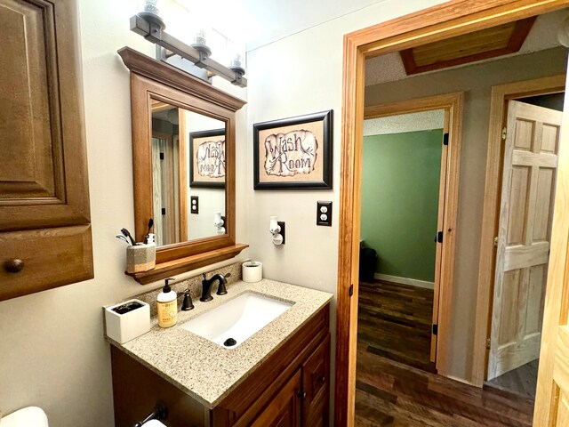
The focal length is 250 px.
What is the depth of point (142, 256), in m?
1.001
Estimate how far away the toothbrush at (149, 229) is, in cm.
107.0
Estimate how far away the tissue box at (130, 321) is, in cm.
93.3
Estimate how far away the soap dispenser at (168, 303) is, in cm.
102.1
